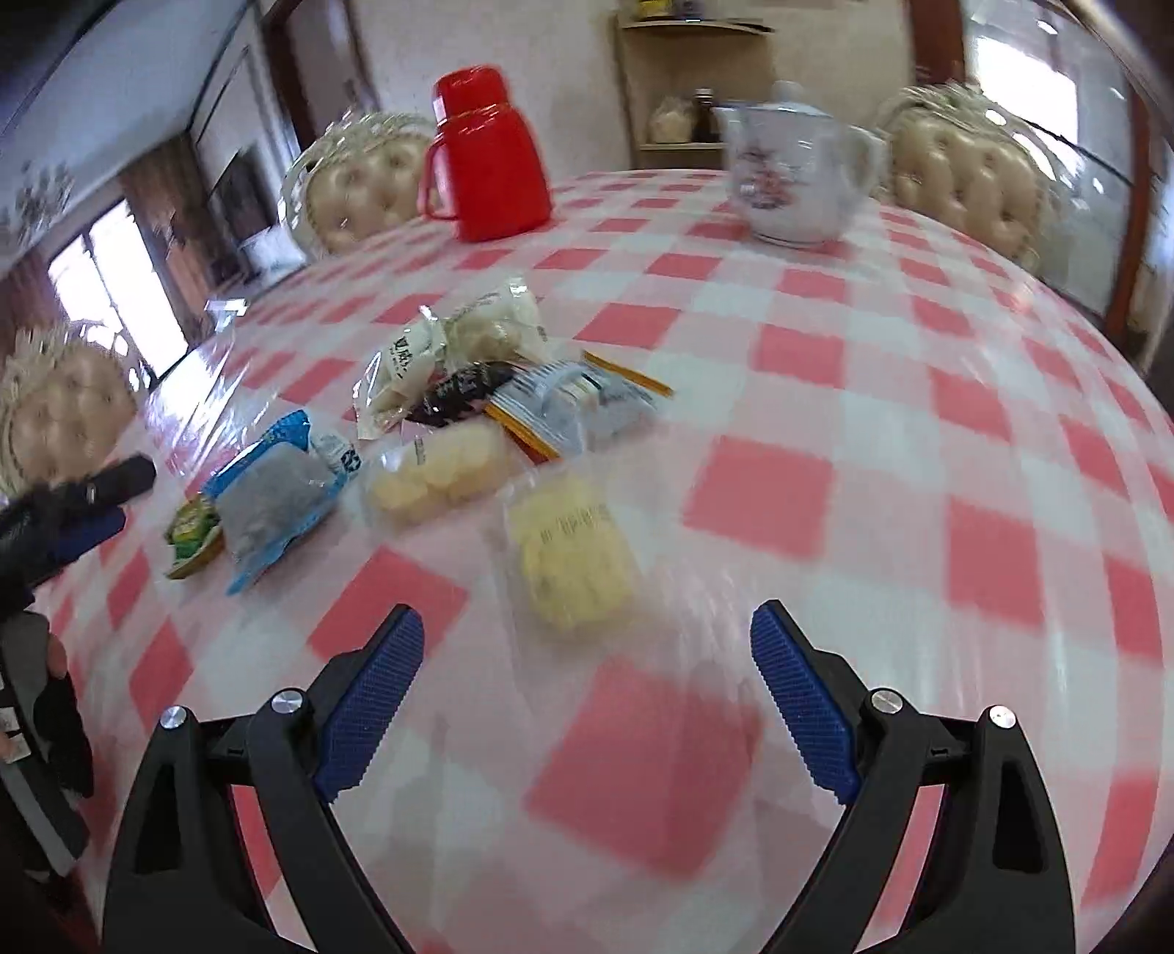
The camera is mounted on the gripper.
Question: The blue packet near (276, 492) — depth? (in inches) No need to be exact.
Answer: 7 inches

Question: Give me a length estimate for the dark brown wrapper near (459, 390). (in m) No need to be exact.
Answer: 0.07 metres

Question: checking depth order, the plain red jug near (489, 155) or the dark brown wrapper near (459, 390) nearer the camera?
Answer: The dark brown wrapper

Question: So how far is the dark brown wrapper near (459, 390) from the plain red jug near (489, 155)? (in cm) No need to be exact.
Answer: 39 centimetres

